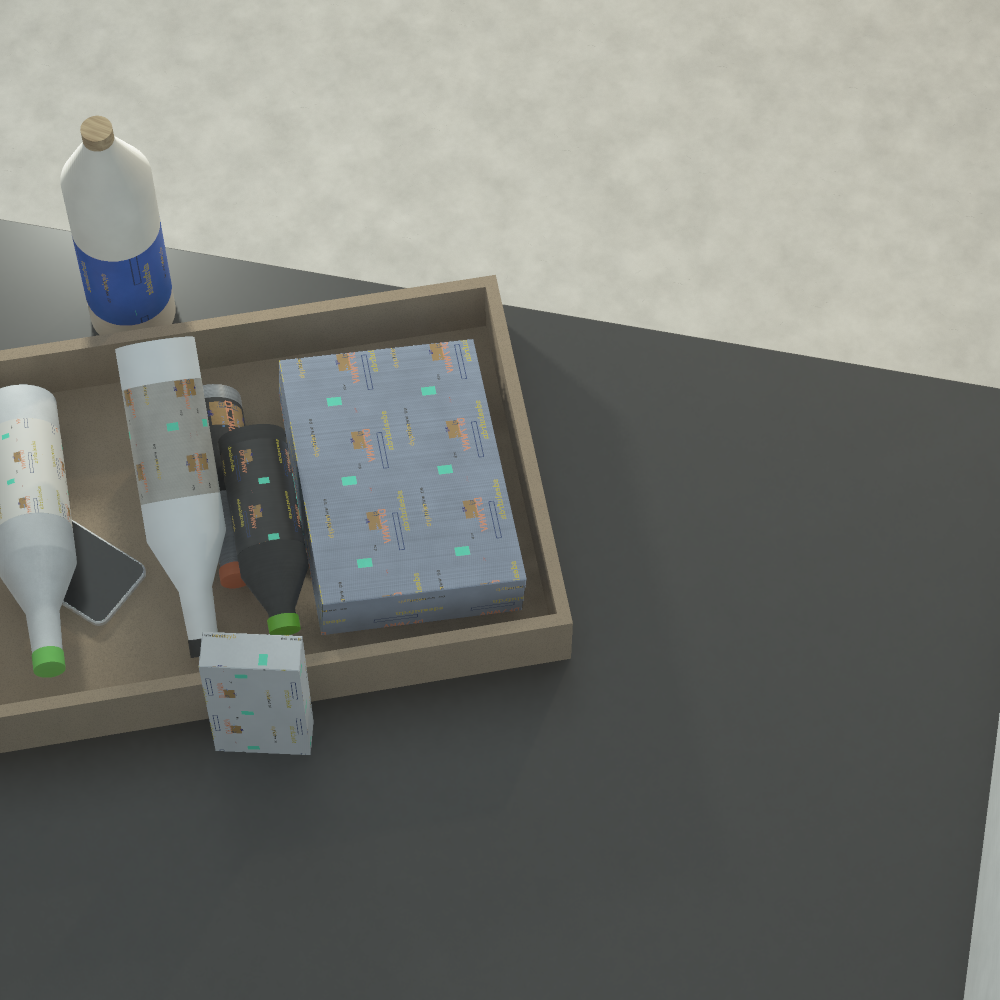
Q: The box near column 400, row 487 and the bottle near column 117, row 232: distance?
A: 0.37 m
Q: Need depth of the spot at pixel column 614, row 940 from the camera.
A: 2.60 m
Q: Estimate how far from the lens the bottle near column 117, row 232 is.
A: 2.74 m
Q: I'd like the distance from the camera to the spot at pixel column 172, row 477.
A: 2.67 m
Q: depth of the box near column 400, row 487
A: 2.73 m
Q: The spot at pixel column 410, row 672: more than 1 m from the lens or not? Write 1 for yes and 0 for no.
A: 1
